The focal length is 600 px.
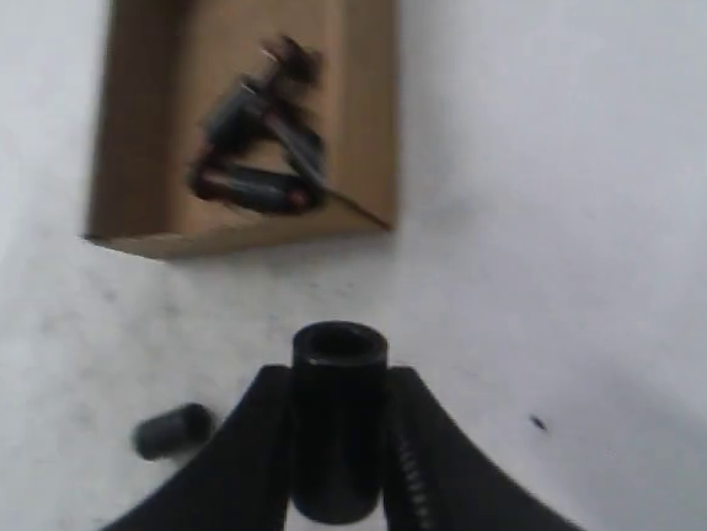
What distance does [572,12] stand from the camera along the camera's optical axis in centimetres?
20.1

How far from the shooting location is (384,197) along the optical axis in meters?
0.229

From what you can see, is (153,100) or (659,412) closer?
(659,412)

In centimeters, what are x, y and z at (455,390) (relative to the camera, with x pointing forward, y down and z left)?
(20.6, 4.2, -3.4)

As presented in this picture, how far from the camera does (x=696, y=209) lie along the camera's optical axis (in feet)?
0.563

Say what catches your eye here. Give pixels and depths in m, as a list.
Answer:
- sleeve (337, 407): 0.101 m

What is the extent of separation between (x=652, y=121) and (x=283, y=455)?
150mm

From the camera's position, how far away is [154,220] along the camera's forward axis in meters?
0.312

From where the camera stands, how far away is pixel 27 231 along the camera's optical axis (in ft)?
1.314

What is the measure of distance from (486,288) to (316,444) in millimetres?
114

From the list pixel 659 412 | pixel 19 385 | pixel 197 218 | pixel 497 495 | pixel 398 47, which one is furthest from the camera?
pixel 19 385

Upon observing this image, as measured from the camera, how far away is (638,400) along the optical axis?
6.82 inches

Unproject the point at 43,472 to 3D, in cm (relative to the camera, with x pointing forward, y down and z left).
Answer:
(33.7, 11.4, 17.1)

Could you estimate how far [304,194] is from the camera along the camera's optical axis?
0.796ft

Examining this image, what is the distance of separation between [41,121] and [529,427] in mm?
383

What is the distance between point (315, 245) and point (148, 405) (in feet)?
0.402

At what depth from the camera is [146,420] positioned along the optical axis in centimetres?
27.6

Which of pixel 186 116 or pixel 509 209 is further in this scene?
pixel 186 116
